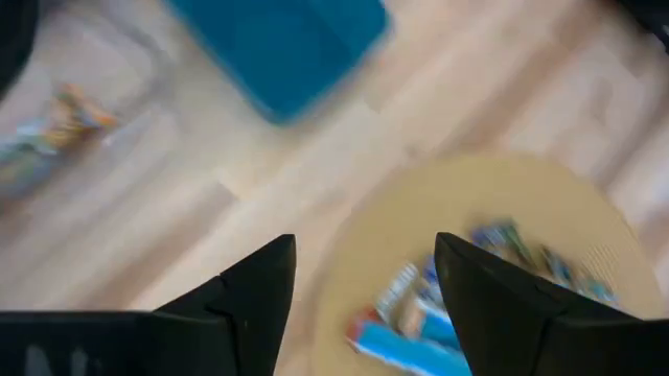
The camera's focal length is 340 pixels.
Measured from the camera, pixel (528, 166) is 34 centimeters away.
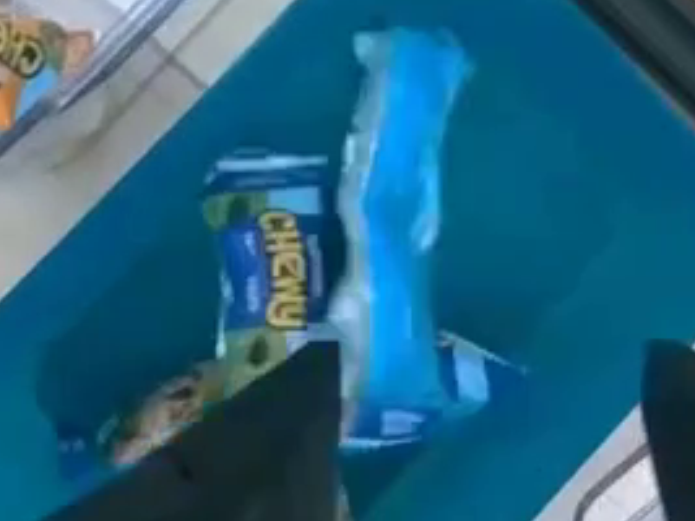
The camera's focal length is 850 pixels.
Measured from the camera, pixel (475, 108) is 26 centimeters away.
